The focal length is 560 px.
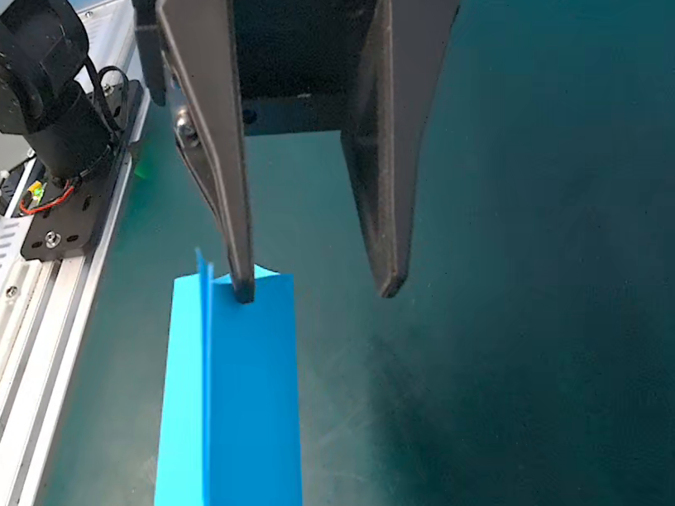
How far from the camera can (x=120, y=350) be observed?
0.357 metres

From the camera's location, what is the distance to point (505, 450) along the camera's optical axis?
28.0 centimetres

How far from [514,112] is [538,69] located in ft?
0.139

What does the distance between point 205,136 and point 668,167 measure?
0.983ft

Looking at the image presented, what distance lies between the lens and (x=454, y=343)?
31.8 centimetres

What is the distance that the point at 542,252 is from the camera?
0.344 m

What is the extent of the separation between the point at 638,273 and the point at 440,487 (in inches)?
5.64

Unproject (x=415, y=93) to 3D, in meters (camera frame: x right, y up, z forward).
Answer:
(0.019, 0.040, 0.166)

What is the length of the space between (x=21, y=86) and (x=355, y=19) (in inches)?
12.11

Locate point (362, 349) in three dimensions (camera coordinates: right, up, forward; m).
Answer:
(0.011, -0.051, 0.325)

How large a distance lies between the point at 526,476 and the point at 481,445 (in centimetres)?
2.1

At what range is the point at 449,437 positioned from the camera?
28.7cm

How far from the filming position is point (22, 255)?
42.7 cm

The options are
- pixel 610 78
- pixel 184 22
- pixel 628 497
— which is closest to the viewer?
pixel 184 22

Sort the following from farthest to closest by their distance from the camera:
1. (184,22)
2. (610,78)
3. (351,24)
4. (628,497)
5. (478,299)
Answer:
1. (610,78)
2. (478,299)
3. (628,497)
4. (351,24)
5. (184,22)

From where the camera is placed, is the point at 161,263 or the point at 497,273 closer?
the point at 497,273

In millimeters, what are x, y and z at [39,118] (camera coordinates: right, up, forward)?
(-232, 100, 397)

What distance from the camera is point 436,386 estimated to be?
305 mm

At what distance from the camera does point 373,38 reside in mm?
178

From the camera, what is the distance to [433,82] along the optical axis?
0.552ft

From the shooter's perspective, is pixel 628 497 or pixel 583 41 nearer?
pixel 628 497

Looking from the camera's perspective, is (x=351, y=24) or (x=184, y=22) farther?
(x=351, y=24)

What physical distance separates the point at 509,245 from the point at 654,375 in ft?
0.302
